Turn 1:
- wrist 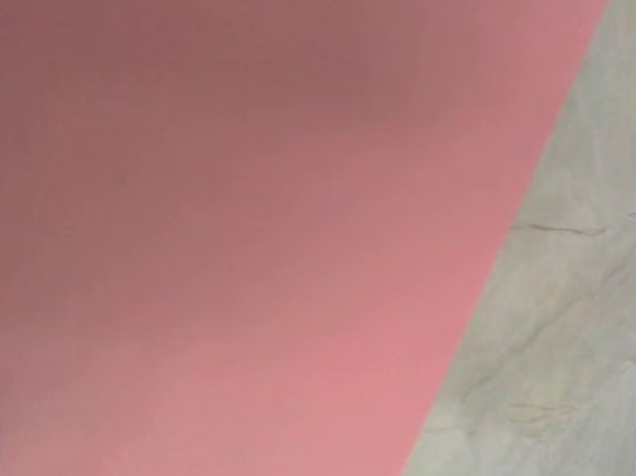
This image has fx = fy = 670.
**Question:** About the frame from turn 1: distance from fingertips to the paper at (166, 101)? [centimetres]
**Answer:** 5.1 centimetres

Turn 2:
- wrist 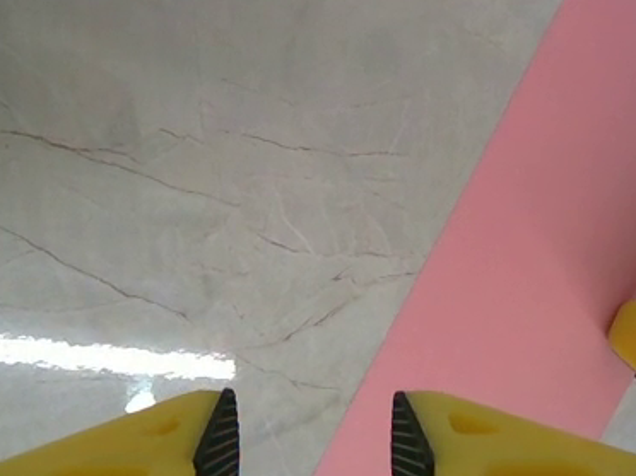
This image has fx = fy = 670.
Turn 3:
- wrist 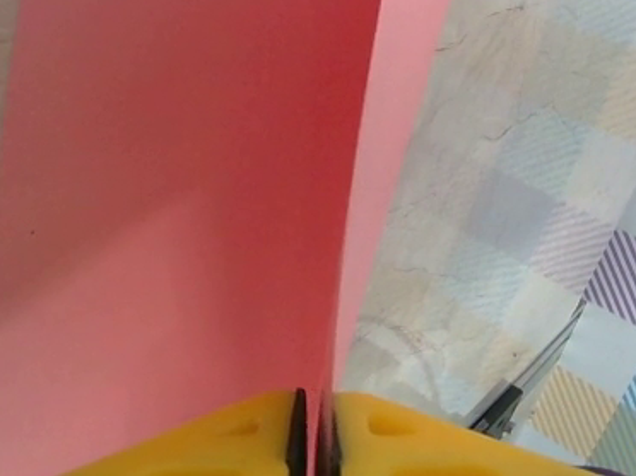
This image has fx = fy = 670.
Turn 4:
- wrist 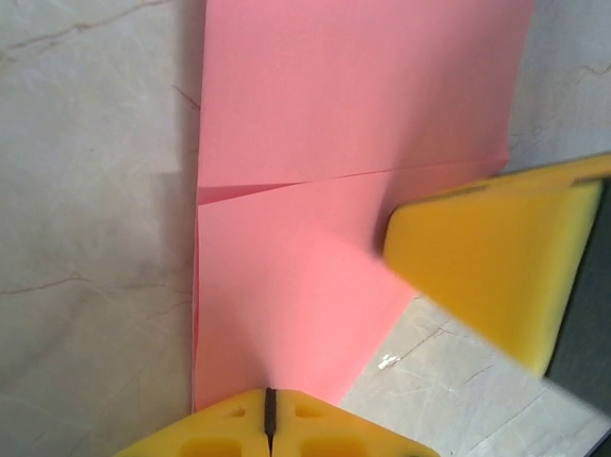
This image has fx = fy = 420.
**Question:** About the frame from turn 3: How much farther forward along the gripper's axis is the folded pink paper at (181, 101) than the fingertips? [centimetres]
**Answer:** 3.2 centimetres

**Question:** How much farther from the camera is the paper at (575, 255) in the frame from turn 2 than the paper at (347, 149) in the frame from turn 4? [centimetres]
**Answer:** 12.2 centimetres

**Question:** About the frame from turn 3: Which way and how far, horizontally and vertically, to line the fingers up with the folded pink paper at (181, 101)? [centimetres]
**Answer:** 2.1 centimetres left, 3.6 centimetres up

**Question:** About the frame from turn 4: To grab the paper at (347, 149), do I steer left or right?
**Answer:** right

